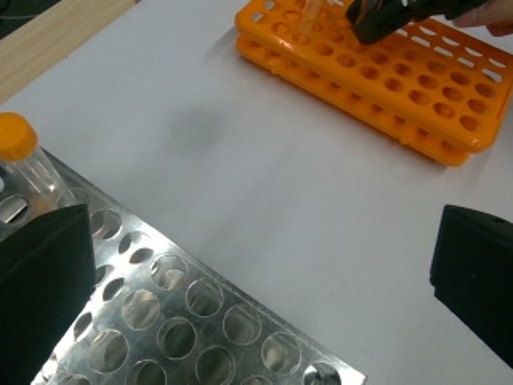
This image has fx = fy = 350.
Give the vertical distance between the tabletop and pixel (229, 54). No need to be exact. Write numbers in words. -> Zero centimetres
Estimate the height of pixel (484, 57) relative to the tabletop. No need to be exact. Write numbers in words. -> Five centimetres
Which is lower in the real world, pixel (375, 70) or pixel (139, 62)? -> Pixel (139, 62)
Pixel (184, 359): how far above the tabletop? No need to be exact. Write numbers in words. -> Seven centimetres
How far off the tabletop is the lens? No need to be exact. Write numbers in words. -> Twenty-six centimetres
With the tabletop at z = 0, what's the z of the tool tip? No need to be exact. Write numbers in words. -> Sixteen centimetres
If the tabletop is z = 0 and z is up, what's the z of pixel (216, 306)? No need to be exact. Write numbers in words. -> Seven centimetres
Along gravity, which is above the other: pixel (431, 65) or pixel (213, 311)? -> Pixel (213, 311)
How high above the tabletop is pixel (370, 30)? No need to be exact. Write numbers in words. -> Eight centimetres
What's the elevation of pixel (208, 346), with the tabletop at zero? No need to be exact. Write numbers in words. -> Seven centimetres
